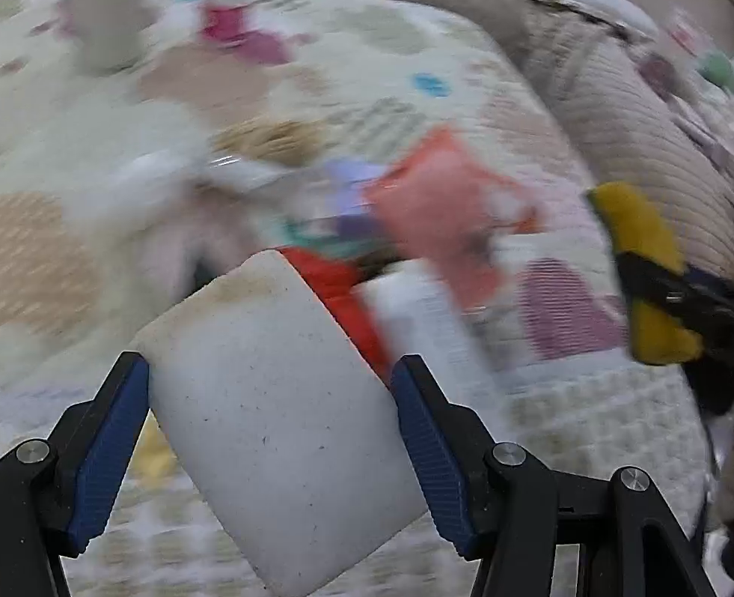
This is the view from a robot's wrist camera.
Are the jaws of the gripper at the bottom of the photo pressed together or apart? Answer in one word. Apart
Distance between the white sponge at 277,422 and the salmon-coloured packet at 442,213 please ~173mm
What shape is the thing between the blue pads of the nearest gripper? It is a flat rectangular block with slightly rounded corners.
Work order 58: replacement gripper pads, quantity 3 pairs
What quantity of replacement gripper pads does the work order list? 3 pairs
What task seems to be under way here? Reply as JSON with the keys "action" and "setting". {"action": "picking up or moving an object with a gripper", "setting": "a patterned fabric surface with assorted items on it"}
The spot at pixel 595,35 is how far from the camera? ~1081mm
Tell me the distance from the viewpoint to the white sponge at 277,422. ~115mm
